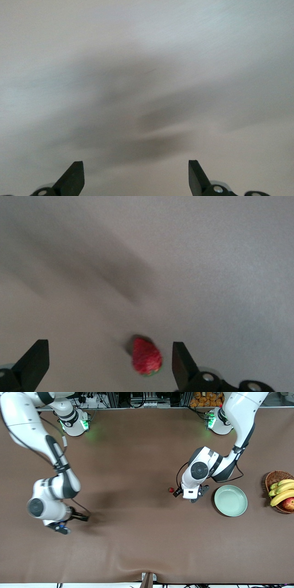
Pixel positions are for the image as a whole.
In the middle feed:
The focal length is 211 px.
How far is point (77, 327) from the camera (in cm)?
23.1
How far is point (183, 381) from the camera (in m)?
0.120
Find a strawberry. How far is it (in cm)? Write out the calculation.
Position in the image: (147, 356)
Edges: (147, 340), (147, 374)
Apparent size = 374 − 340 = 34 px
True size ≈ 3.4 cm
Distance = focal length × true size / apparent size = 211 × 3.4 / 34 = 21.1 cm
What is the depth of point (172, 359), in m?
0.148
